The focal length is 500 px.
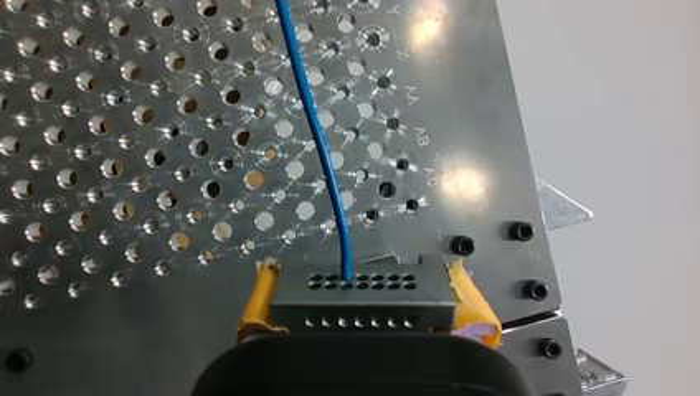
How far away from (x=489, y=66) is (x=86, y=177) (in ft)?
0.635

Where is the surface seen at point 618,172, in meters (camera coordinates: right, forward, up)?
(0.143, 0.268, 0.021)

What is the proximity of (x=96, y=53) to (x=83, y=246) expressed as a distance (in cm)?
8.7

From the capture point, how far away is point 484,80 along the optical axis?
238mm

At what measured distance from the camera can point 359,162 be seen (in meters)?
0.235

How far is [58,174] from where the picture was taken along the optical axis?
8.84 inches

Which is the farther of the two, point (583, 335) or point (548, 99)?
point (583, 335)

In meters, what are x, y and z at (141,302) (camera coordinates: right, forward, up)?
(-0.097, 0.230, -0.042)

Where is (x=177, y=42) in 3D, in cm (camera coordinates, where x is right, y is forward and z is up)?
(-7.9, 22.6, 7.7)

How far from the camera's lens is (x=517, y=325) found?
0.248 metres

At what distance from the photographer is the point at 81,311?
0.748ft

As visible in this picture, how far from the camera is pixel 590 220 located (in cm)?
26.9

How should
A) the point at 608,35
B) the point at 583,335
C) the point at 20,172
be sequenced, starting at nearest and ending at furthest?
the point at 20,172
the point at 608,35
the point at 583,335

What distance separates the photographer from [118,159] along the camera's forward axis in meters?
0.226

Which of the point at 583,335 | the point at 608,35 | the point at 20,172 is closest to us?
the point at 20,172

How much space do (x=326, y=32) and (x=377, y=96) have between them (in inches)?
1.48

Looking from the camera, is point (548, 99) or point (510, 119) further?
point (548, 99)

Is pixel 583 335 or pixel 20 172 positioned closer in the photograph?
pixel 20 172

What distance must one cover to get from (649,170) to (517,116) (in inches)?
3.47

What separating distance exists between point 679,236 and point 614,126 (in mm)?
72

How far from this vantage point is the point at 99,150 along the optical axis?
0.739ft

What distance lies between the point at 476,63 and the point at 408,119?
42 mm

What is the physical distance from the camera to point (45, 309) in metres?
0.227
